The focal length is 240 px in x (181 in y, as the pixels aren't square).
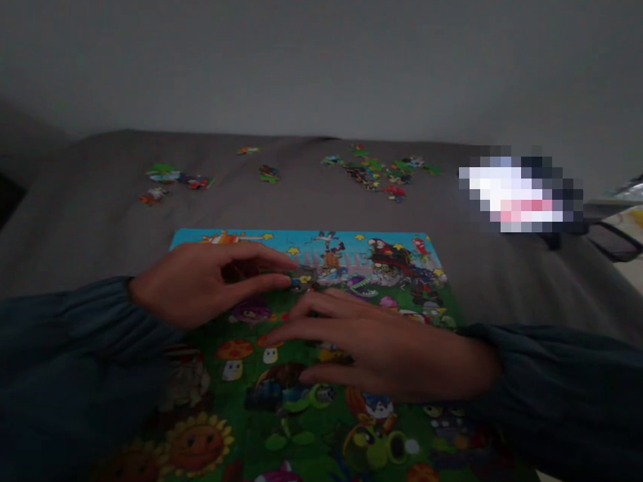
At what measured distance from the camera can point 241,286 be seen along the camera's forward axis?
181mm

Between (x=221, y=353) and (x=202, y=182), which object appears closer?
(x=221, y=353)

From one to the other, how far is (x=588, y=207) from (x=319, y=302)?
47.62 inches

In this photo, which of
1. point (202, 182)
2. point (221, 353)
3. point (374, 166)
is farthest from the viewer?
point (374, 166)

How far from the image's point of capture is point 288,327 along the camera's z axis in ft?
0.546

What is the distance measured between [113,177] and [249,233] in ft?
0.665

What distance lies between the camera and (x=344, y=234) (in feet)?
0.971

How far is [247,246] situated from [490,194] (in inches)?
13.79

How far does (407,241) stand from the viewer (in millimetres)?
302

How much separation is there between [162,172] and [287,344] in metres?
0.316

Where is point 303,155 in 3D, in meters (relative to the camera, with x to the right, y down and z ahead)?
(-0.029, -0.173, 0.385)

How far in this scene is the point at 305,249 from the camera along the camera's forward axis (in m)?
0.273

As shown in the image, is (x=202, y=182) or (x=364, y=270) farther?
(x=202, y=182)

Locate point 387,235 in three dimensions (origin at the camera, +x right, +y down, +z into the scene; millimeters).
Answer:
(81, -8, 304)

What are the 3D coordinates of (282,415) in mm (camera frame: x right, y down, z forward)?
(-29, 173, 167)

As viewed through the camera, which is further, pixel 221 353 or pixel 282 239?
pixel 282 239

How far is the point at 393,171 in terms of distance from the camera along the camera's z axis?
1.283ft

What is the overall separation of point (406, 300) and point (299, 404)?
153mm

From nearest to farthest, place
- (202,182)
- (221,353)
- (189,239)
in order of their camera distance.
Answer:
(221,353)
(189,239)
(202,182)

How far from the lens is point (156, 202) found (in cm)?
28.7

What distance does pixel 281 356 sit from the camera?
7.72 inches

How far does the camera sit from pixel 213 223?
279 millimetres

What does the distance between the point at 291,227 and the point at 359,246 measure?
87mm
